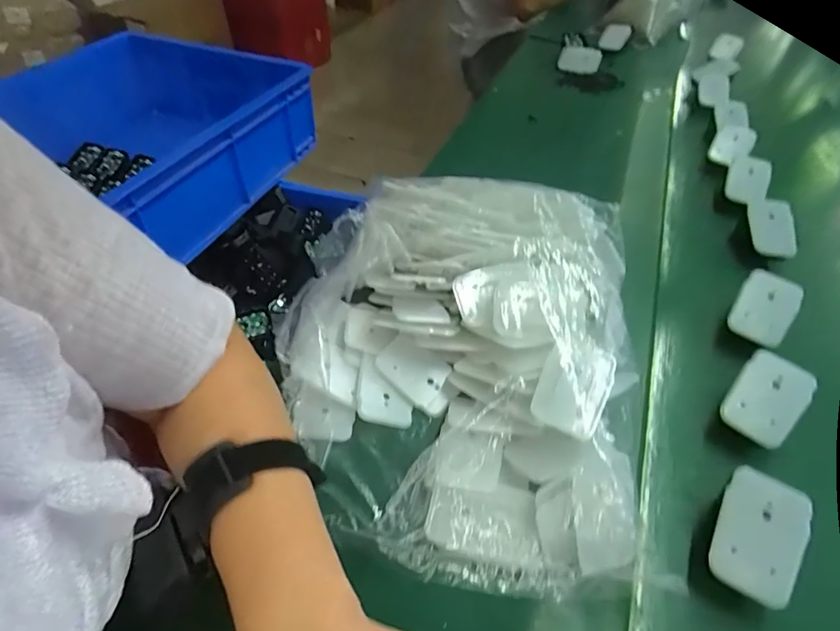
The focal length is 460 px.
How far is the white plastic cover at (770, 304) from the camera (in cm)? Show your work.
Opposite edges: (782, 277), (750, 341)
True size ≈ 6.2 cm
Size in pixels = sqrt((782 - 750)^2 + (341 - 277)^2) = 72 px
Depth = focal length * true size / size in pixels = 460 * 6.2 / 72 = 39.6 cm
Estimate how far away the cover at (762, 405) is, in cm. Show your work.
Opposite edges: (791, 362), (746, 437)
True size ≈ 6.5 cm
Size in pixels = sqrt((791 - 746)^2 + (437 - 362)^2) = 87 px
Depth = focal length * true size / size in pixels = 460 * 6.5 / 87 = 34.4 cm
